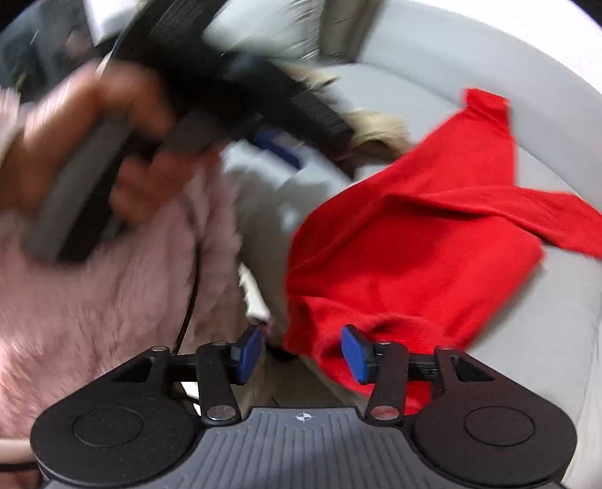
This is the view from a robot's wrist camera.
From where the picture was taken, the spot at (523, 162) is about thirty-seven centimetres away.
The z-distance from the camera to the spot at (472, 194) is twenty-seven centimetres.
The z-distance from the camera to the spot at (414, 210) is twenty-four centimetres.
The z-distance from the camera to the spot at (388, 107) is forty-four centimetres.
